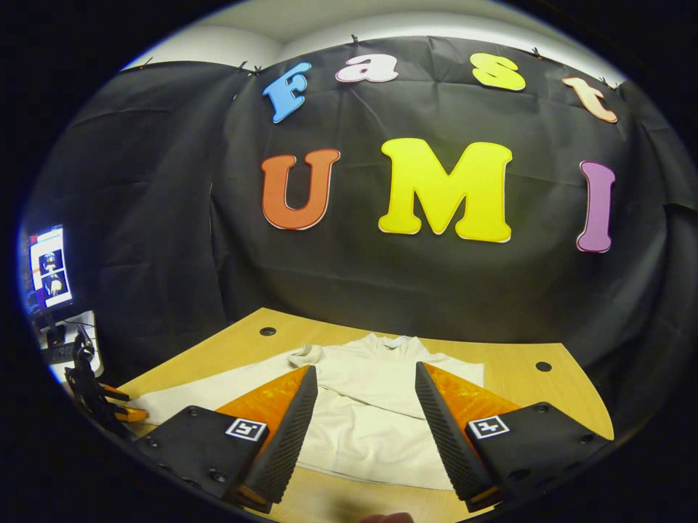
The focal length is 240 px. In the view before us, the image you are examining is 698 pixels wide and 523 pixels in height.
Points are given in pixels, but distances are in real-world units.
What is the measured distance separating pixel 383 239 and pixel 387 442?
0.561m

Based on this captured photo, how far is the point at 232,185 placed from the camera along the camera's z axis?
2.662 feet

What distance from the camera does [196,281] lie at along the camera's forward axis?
0.829m

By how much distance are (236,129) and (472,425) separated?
1136 millimetres

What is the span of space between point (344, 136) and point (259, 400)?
74.5 centimetres

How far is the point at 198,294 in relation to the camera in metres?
0.842

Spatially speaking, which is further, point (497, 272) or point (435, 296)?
point (435, 296)

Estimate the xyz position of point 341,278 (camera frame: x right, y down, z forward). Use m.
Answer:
(-0.024, 0.060, 0.722)

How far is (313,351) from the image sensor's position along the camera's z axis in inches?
21.75

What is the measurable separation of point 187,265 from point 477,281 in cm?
102.6

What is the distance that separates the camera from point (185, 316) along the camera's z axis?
0.788 m

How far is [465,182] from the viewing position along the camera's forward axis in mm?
522

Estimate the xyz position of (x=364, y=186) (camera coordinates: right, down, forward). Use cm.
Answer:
(4.2, -24.3, 63.2)

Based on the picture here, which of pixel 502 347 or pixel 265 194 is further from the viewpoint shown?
pixel 265 194

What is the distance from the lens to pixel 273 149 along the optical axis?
28.47 inches

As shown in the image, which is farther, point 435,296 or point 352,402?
point 435,296

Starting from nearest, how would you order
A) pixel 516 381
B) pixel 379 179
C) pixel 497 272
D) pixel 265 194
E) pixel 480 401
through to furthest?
1. pixel 480 401
2. pixel 516 381
3. pixel 497 272
4. pixel 379 179
5. pixel 265 194

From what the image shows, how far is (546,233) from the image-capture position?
1.497ft

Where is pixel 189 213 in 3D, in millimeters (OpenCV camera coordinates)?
(-637, -219, 749)

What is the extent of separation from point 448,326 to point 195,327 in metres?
1.004

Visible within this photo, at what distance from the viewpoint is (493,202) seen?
50.4 centimetres

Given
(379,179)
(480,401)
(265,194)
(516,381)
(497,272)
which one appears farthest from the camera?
(265,194)

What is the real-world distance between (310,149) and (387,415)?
849 millimetres
